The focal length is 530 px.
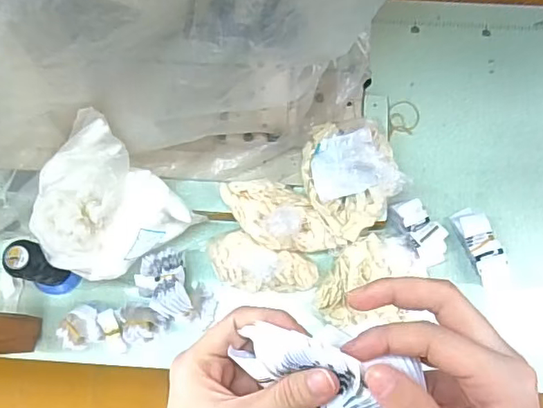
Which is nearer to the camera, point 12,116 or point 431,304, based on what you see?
point 431,304

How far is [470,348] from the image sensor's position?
22.7 centimetres

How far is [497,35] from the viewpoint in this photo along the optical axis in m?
0.76

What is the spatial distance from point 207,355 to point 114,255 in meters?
0.38

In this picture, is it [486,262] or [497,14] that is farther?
[497,14]

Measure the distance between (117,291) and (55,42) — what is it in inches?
13.56

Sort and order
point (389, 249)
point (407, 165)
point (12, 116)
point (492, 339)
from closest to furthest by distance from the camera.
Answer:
point (492, 339) → point (12, 116) → point (389, 249) → point (407, 165)

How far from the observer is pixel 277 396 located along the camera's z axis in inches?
9.75

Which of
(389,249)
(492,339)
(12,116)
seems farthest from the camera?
(389,249)

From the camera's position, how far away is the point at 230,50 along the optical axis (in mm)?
464

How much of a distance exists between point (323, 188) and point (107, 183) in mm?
247

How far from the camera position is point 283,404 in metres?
0.25

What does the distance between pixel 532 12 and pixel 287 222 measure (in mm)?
482

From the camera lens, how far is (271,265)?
0.66 m

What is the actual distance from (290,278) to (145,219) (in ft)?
0.62

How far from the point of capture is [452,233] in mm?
683

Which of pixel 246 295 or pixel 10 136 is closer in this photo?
pixel 10 136

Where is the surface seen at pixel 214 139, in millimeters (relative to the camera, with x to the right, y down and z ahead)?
(-76, -83, 711)

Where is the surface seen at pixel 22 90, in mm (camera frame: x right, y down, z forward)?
(-234, -105, 513)

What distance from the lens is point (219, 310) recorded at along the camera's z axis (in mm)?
689

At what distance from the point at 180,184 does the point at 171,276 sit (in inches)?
4.61

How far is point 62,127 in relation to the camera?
0.64 metres

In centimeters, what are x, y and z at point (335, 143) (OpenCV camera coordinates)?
(7.6, -7.0, 63.2)
